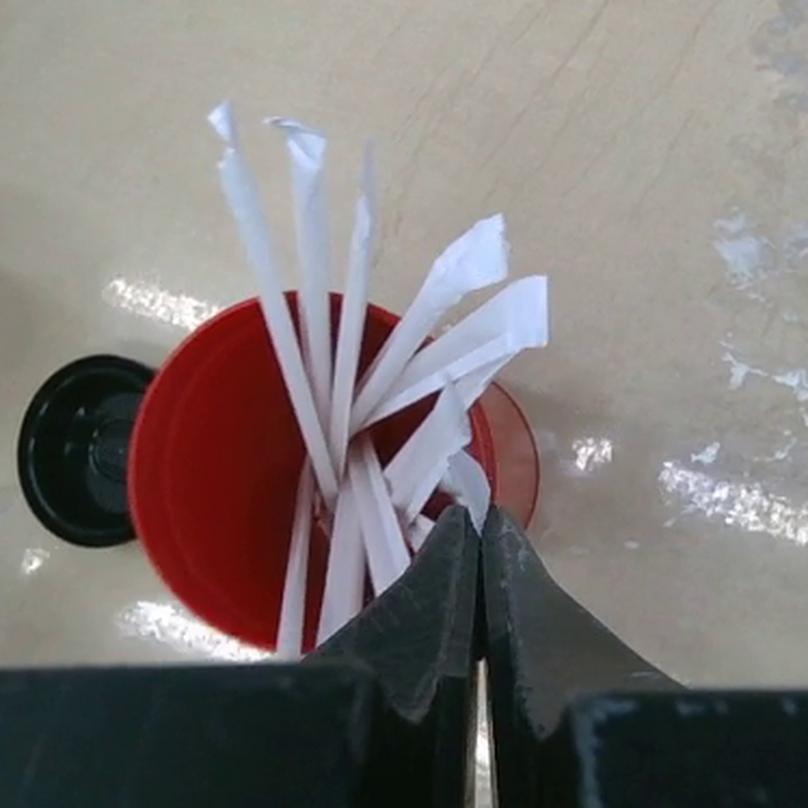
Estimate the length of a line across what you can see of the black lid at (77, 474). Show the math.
Real size ≈ 8.5 cm
Edges: (70, 540), (92, 357)
Apparent size = √((92 − 70)² + (540 − 357)²) = 184 px
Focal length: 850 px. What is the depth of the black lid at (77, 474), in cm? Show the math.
Distance from the camera = focal length × real size / apparent size = 850 × 8.5 / 184 = 39.3 cm
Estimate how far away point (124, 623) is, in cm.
40.7
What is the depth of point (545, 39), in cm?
39.3
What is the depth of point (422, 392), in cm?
23.2
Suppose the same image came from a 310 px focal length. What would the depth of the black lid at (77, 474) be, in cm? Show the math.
Distance from the camera = focal length × real size / apparent size = 310 × 8.5 / 184 = 14.3 cm
